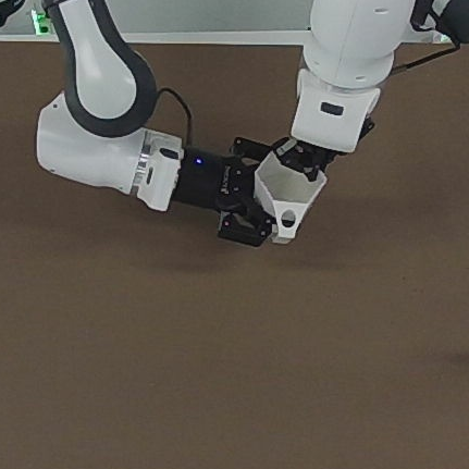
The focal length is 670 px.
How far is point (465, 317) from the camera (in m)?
0.939
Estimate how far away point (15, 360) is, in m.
0.891
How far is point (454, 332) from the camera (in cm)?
92.4
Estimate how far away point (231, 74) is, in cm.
120.7
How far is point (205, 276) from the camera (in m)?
0.969
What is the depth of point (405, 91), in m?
1.177
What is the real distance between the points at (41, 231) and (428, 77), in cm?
72.6
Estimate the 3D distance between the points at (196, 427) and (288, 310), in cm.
20.6
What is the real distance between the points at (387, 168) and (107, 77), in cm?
56.1
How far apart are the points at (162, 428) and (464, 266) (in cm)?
49.2
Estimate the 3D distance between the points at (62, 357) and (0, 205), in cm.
27.1
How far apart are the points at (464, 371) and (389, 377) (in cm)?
10.3
